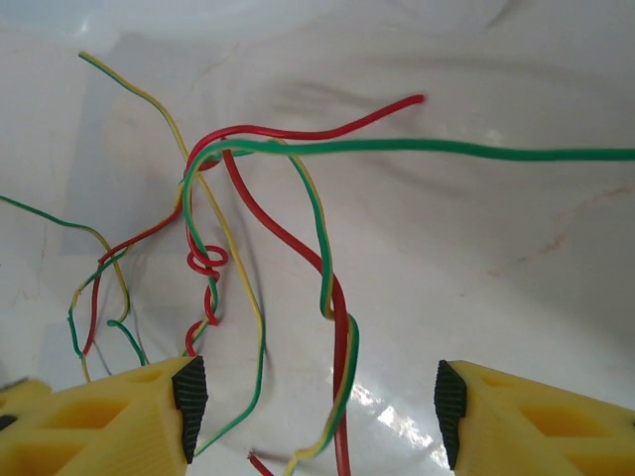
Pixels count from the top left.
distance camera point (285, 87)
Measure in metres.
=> About 0.173 m
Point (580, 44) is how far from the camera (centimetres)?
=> About 10.8 cm
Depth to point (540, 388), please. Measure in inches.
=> About 3.0 in
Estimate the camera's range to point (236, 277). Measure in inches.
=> About 7.5 in
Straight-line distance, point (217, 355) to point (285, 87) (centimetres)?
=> About 13.5 cm
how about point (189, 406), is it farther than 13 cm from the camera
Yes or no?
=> No
